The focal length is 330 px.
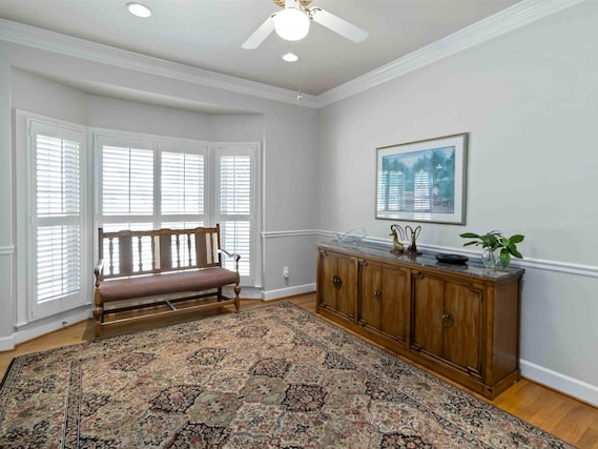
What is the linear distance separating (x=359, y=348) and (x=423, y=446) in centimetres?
123

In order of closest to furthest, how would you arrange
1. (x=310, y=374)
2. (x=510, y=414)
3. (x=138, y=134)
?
1. (x=510, y=414)
2. (x=310, y=374)
3. (x=138, y=134)

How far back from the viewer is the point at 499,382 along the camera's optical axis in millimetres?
2297

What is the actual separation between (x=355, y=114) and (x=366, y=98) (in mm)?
239

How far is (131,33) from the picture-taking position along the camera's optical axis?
305cm

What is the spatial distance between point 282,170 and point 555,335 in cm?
348

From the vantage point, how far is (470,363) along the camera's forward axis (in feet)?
7.80

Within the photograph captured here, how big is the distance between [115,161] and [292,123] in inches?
91.3

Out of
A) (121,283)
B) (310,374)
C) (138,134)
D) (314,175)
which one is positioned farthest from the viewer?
(314,175)

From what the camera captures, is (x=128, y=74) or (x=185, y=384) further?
(x=128, y=74)

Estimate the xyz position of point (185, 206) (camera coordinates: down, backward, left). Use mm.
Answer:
(-240, -4450, 1518)

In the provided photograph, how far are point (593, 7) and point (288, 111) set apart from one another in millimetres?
3276

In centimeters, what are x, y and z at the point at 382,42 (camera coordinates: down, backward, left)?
(-173, -310, -79)

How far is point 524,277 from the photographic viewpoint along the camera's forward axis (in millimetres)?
2526

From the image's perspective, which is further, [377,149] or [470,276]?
[377,149]

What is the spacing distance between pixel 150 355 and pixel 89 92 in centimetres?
293

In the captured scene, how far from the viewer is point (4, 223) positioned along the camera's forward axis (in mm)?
2984

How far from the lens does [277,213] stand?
4.64 meters

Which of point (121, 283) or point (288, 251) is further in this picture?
point (288, 251)

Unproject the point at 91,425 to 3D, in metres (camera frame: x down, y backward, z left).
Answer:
(1.18, -1.97, 1.22)

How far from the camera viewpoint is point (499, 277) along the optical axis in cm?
225

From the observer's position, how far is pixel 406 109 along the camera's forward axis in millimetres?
3493

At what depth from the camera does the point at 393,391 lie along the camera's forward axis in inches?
90.4
